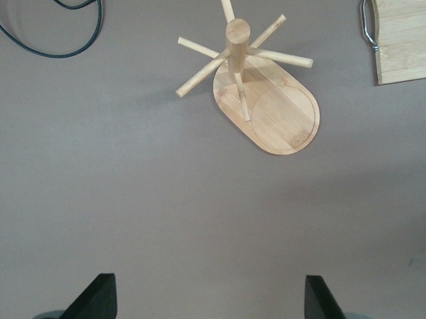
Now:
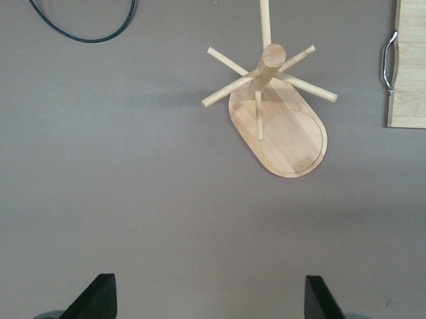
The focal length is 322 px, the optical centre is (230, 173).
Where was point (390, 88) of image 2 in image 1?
[374, 44]
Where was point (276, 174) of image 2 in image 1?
[274, 153]
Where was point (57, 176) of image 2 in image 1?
[61, 194]
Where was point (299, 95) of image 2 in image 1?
[282, 69]
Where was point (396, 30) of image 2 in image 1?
out of view
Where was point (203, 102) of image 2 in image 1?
[178, 92]
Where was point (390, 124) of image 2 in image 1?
[381, 81]
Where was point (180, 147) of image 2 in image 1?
[174, 144]
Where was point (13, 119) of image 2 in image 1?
[8, 146]
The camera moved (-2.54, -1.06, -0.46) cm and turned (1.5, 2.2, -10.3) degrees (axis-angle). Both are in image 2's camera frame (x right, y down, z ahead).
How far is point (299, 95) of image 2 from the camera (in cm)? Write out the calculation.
Same point in image 1: (282, 69)
Lens distortion: small
Corrected for the turn = (282, 69) rotated by (-1.5, -2.2, 10.3) degrees = (286, 89)
Shift in x = 286 - 299 = -13 px
Pixels from centre = 286 - 230 = 56 px
Depth = (focal length × move right - pixels from centre × move ahead) / shift = (322 × (-2.54) - 56 × (-0.46)) / (-13) = (-817.88 - (-25.76)) / (-13) = -792.12 / (-13) = 60.9 cm
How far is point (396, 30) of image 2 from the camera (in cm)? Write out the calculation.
Same point in image 1: out of view, so can't triangulate
Depth by eye ≈ 59.0 cm
